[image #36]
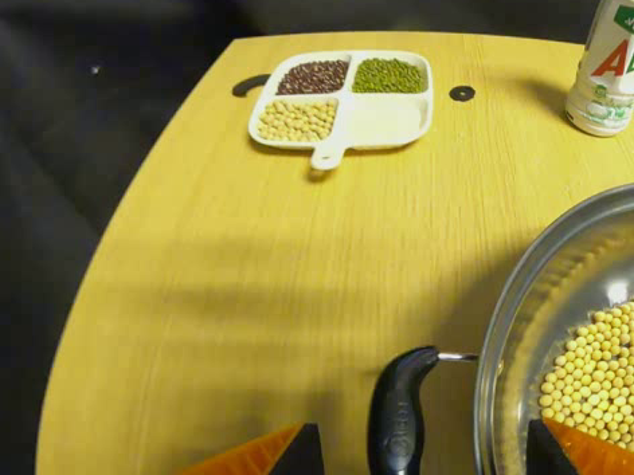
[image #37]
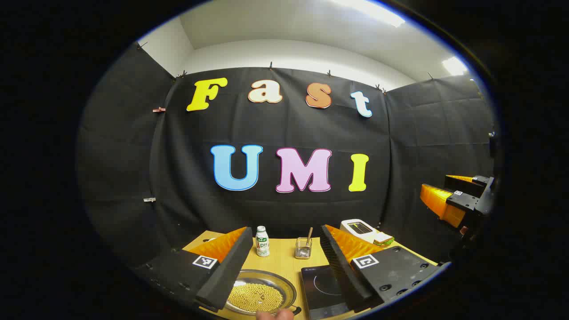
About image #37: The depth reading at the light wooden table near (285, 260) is 0.529 meters.
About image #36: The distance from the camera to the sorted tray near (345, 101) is 0.367 meters.
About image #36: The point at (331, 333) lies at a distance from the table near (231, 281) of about 0.082 meters.
